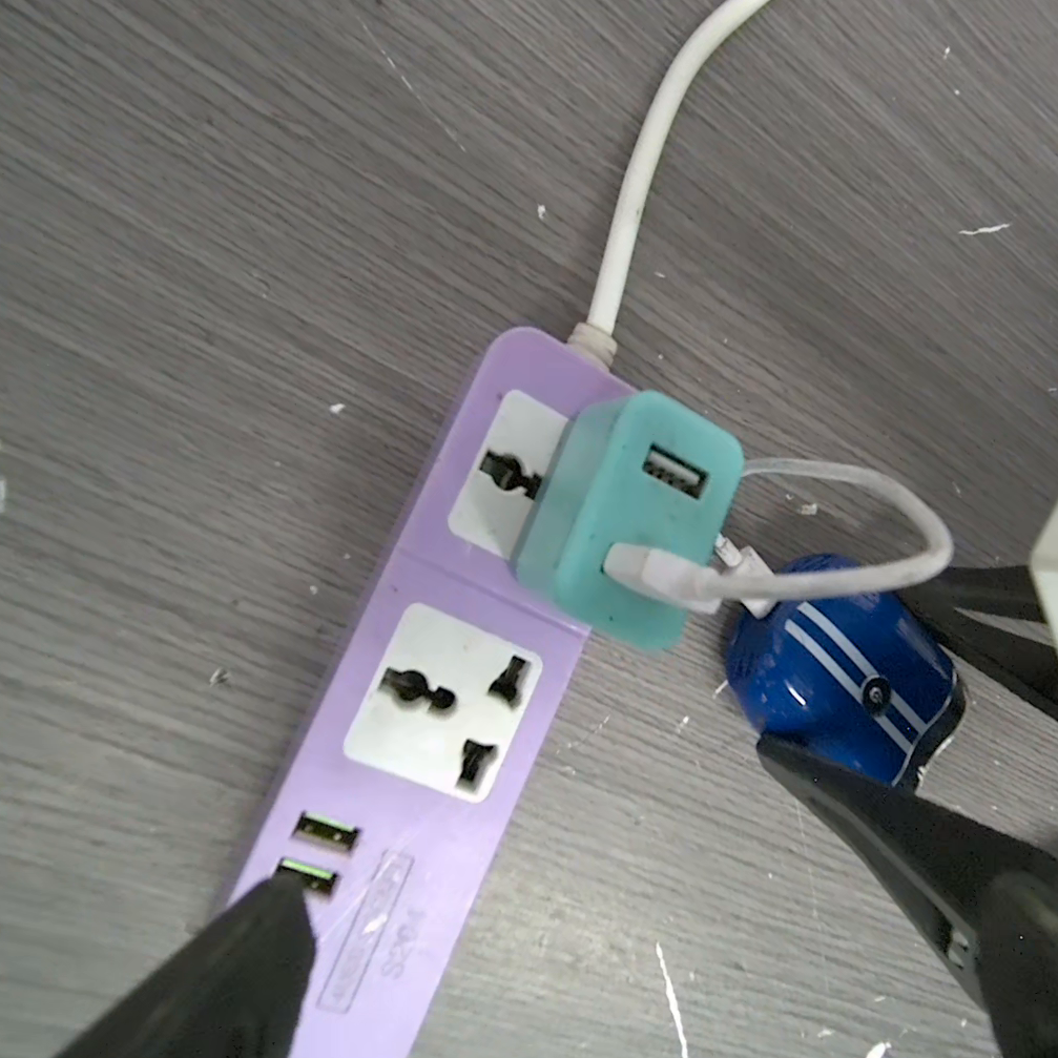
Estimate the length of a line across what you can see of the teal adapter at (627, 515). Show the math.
Real size ≈ 4.0 cm
Endpoints: (586, 622), (673, 400)
Size in pixels = √((673 − 586)² + (622 − 400)²) = 238 px
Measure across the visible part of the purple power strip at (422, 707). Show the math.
Real size ≈ 4.7 cm
Endpoints: (333, 668), (534, 756)
Size in pixels = √((534 − 333)² + (756 − 668)²) = 219 px
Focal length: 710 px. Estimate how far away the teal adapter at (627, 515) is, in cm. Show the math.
Distance = focal length × real size / size in pixels = 710 × 4.0 / 238 = 11.9 cm
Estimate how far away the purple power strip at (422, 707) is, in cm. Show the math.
Distance = focal length × real size / size in pixels = 710 × 4.7 / 219 = 15.2 cm
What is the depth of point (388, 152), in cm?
17.5
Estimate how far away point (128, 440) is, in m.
0.157
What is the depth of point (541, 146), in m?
0.190
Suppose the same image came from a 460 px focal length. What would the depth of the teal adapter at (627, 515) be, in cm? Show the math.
Distance = focal length × real size / size in pixels = 460 × 4.0 / 238 = 7.7 cm
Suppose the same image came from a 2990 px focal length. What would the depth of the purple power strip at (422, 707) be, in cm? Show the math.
Distance = focal length × real size / size in pixels = 2990 × 4.7 / 219 = 64.2 cm
